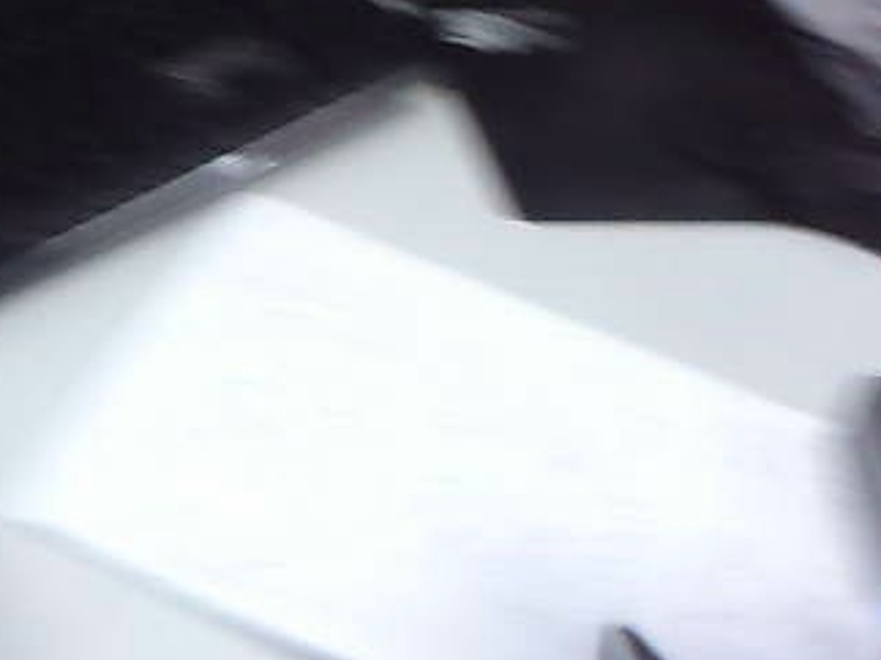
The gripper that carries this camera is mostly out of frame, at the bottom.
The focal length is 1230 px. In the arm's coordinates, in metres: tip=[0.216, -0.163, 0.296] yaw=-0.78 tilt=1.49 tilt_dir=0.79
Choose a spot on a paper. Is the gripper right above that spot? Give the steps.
Paper: at (413, 473)
Where the gripper would land: below the picture
Error right in the picture: about 0.080 m
Error up in the picture: about 0.262 m
Picture right, in the arm's axes = (cos(yaw), sin(yaw)) = (cos(-0.78), sin(-0.78)) = (0.711, -0.703)
Picture up, in the arm's axes = (-sin(yaw), cos(yaw)) = (0.703, 0.711)
Move = error right * picture right + error up * picture up = 0.080 * (0.711, -0.703) + 0.262 * (0.703, 0.711) = (0.241, 0.130) m
Goal = tip + move = (0.216, -0.163) + (0.241, 0.130) = (0.457, -0.033) m
Length of the move = sqrt(0.241^2 + 0.130^2) = 0.274 m
Lined up (within 0.02 m)? 0.274 >= 0.02, so no
